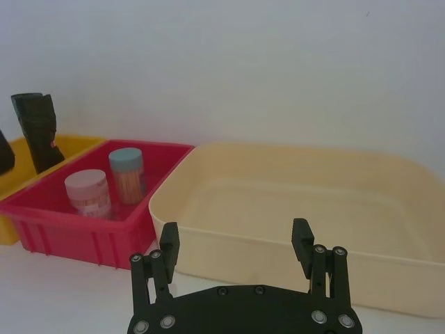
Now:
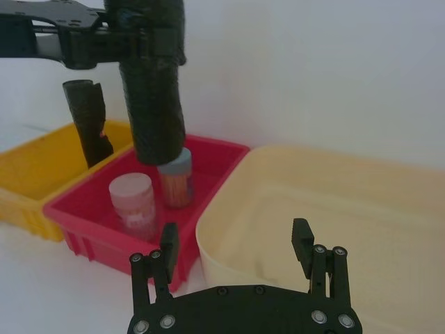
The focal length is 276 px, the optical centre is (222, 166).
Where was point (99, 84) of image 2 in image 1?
[49, 95]
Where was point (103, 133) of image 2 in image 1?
[54, 144]
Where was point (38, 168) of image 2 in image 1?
out of view
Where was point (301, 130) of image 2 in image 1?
[237, 127]
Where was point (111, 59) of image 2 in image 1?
moved
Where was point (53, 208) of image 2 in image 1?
[9, 204]
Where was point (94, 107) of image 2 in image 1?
[45, 117]
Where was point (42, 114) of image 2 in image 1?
out of view
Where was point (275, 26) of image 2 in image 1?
[206, 41]
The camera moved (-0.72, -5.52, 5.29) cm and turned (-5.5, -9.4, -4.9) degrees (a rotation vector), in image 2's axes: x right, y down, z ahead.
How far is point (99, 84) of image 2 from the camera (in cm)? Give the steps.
Same point in image 1: (49, 95)
Lens distortion: small
With the camera's turn undone = (49, 95) rotated by (5.5, 9.4, 4.9) degrees = (110, 61)
Parallax in y = 61 - 84 = -23 px
Pixels from centre = 61 - 166 = -105 px
Depth = (focal length * move down - pixels from centre * move ahead) / parallax = (276 * (-5.52) - (-105) * 5.29) / (-23) = (-1523.52 - (-555.45)) / (-23) = -968.07 / (-23) = 42.1 cm
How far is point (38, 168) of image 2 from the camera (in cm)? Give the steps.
Same point in image 1: out of view, so can't triangulate
Depth ≈ 47.6 cm
